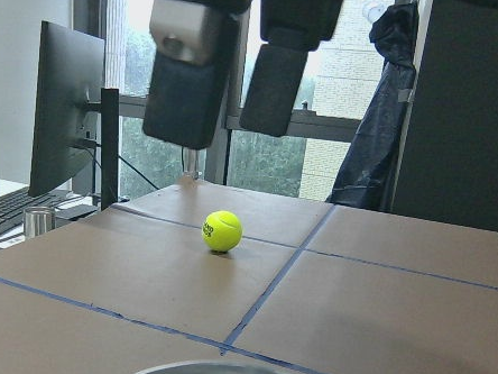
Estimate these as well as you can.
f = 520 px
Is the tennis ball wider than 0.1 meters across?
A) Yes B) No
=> B)
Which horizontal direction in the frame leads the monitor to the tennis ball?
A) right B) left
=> A)
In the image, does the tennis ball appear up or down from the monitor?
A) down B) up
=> A)
